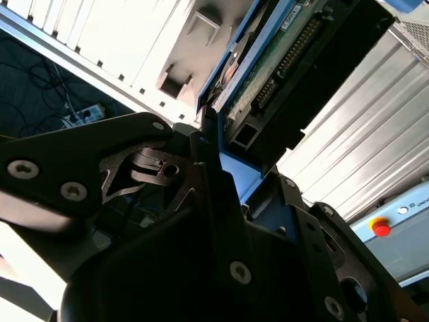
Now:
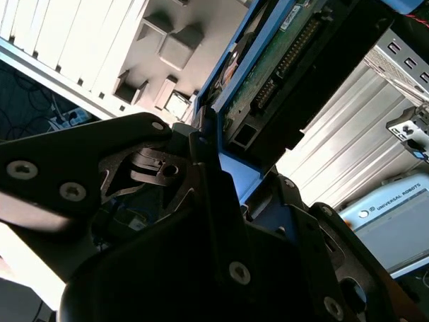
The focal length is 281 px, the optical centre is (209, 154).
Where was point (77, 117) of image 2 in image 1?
[91, 116]
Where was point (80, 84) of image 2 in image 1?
[121, 79]
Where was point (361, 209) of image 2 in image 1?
[400, 206]
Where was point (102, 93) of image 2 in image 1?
[142, 89]
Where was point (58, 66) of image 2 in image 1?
[99, 61]
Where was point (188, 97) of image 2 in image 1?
hidden
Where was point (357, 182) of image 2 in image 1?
[395, 179]
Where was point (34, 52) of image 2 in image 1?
[77, 46]
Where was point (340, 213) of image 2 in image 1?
[377, 210]
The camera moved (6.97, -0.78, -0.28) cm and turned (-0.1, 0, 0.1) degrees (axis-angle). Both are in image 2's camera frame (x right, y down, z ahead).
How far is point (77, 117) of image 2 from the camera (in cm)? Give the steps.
Same point in image 1: (91, 116)
Lens distortion: small
With the camera's turn undone = (91, 116) rotated by (0.1, 0, -0.1) degrees = (91, 116)
Parallax in x = 91 − 77 = 14 px
Pixels from centre = 91 − 209 = -118 px
Depth = (focal length × move right − pixels from centre × move ahead) ÷ parallax = (281 × 6.97 − (-118) × (-0.28)) ÷ 14 = (1958.57 − 33.04) ÷ 14 = 1925.53 ÷ 14 = 137.5 cm
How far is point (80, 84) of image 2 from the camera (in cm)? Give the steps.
Same point in image 1: (121, 79)
Lens distortion: small
With the camera's turn undone = (121, 79) rotated by (0.1, 0, -0.1) degrees = (121, 79)
Parallax in x = 121 − 80 = 41 px
Pixels from centre = 121 − 209 = -88 px
Depth = (focal length × move right − pixels from centre × move ahead) ÷ parallax = (281 × 6.97 − (-88) × (-0.28)) ÷ 41 = (1958.57 − 24.64) ÷ 41 = 1933.93 ÷ 41 = 47.2 cm
